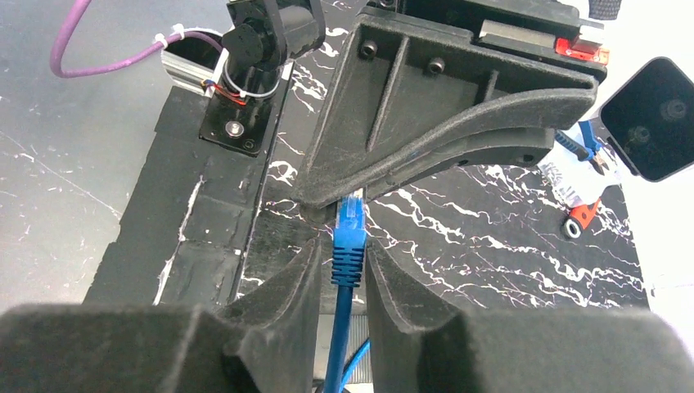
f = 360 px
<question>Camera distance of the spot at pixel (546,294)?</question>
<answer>53 cm.</answer>
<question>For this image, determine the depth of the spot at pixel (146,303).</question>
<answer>32 cm.</answer>
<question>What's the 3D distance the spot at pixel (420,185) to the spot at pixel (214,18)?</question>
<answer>35 cm.</answer>
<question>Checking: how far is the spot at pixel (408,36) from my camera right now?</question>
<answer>14 cm.</answer>
